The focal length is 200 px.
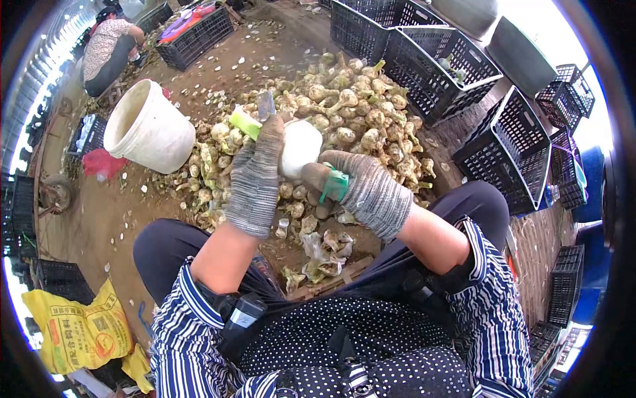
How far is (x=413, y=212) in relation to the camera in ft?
0.625

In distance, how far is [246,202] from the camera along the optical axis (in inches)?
7.86

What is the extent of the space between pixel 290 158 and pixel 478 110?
955 mm

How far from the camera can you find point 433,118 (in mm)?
534

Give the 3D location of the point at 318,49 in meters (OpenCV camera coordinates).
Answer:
(0.055, -0.719, 0.794)

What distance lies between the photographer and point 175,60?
799mm

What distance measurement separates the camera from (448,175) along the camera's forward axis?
55.8cm

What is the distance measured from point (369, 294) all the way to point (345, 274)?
12.13 inches

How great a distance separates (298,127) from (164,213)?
2.450 feet

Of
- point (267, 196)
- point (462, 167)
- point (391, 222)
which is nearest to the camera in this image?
point (391, 222)

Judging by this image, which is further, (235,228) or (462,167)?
(462,167)

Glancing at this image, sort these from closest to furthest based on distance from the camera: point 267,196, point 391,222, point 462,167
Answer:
point 391,222, point 267,196, point 462,167

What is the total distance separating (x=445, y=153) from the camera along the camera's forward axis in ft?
1.875

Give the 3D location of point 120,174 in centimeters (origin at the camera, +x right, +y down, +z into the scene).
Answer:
(-100.9, -13.2, 74.7)

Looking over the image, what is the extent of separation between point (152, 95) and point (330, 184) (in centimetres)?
65.7

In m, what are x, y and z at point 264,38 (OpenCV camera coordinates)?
(-0.240, -0.904, 0.870)

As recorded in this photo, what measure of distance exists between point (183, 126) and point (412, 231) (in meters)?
0.812

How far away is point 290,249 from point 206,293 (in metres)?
0.473

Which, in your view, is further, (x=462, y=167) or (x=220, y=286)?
(x=462, y=167)

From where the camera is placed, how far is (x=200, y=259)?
0.645 feet

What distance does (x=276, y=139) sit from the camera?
0.647 feet

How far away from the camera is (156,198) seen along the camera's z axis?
69.7cm

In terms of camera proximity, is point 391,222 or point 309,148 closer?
point 391,222
